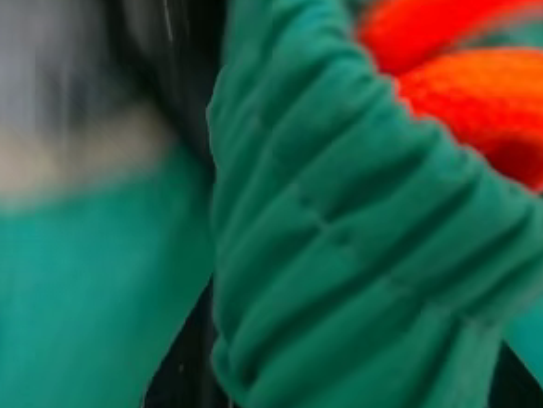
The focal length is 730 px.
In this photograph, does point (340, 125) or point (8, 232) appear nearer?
point (340, 125)

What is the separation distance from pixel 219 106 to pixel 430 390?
31mm

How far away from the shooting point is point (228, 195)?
6.6cm

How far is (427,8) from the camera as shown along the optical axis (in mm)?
61

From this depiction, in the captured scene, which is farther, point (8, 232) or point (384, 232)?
point (8, 232)

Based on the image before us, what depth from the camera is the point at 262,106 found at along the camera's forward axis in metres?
0.060

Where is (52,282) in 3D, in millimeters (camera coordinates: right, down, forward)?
(-43, 15, 144)

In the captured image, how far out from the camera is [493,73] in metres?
0.060

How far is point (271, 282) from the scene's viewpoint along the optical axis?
6.1 cm

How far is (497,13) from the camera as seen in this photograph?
2.37 inches

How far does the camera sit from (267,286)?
0.062 m

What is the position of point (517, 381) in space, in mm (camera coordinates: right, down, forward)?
(22, 16, 66)

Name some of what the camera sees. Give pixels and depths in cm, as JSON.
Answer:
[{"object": "gathered elastic waistband", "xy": [367, 267], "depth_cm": 5.6}]

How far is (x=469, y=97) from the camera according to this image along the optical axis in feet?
0.197
